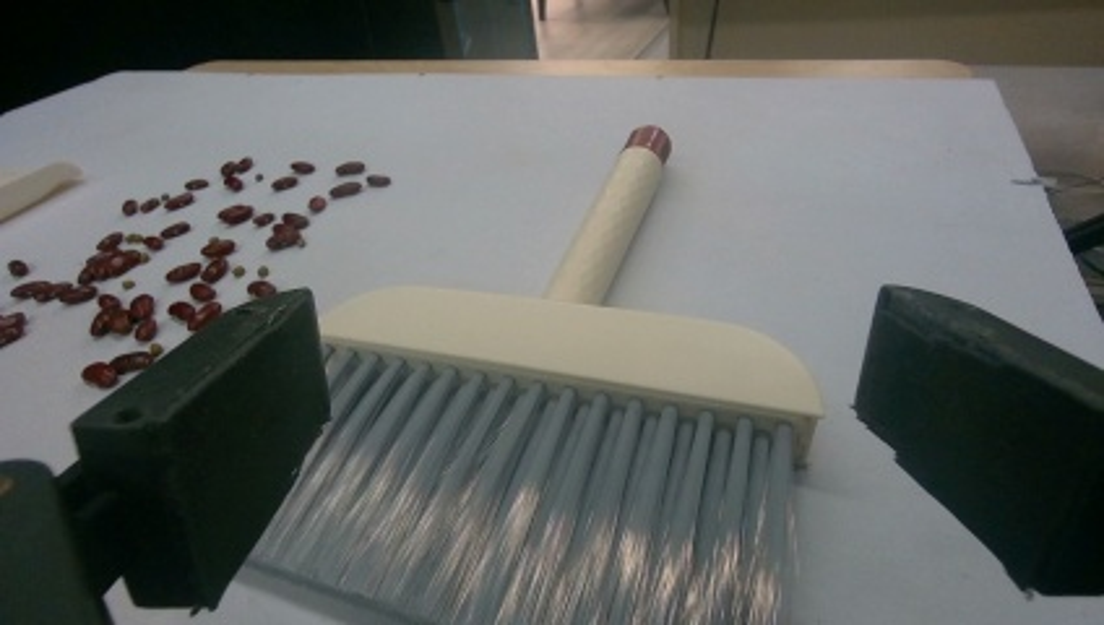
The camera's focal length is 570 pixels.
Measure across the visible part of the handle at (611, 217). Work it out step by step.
Actual span ≈ 2.2 cm
Edges: (591, 207), (637, 230)
Span in pixels = √((637 − 591)² + (230 − 207)²) = 51 px
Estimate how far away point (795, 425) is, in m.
0.149
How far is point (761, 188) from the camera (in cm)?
26.9
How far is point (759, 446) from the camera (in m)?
0.150
